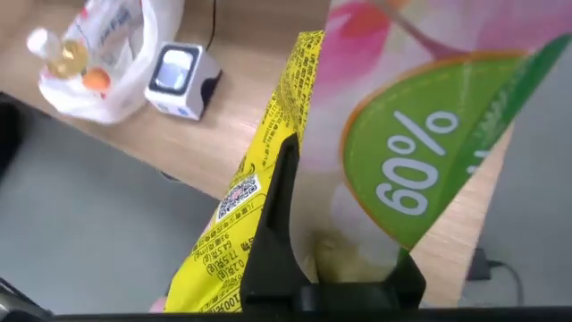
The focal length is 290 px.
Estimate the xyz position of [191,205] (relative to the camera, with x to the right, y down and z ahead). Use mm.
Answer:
(-401, 199, 1254)

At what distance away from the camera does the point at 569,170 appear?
0.951 metres

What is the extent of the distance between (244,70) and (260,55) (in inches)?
1.59

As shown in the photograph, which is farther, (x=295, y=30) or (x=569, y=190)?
(x=569, y=190)

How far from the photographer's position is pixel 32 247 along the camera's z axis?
1387mm

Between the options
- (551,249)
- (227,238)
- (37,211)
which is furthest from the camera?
(37,211)

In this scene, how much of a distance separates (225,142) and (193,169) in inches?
2.66

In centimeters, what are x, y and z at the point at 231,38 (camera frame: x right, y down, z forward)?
(-10.4, -23.1, 56.0)

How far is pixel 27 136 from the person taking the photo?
65.47 inches

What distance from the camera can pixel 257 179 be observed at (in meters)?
0.127

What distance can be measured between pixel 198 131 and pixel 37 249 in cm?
143.8

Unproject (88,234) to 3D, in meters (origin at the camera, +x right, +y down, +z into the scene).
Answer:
(-0.909, 0.350, 1.335)

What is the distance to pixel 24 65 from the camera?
0.698 metres

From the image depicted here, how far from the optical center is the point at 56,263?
4.335 ft

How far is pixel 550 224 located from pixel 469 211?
0.835 m

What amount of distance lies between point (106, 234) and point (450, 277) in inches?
55.47

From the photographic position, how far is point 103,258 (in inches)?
50.12

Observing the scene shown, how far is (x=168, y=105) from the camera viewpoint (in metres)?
0.484

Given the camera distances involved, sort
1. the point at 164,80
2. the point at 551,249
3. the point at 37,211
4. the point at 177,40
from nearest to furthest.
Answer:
the point at 164,80, the point at 177,40, the point at 551,249, the point at 37,211

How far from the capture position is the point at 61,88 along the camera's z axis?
504 millimetres

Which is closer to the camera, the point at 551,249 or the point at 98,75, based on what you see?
the point at 98,75

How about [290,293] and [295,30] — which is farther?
[295,30]

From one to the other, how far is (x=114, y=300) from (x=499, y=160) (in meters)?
1.403
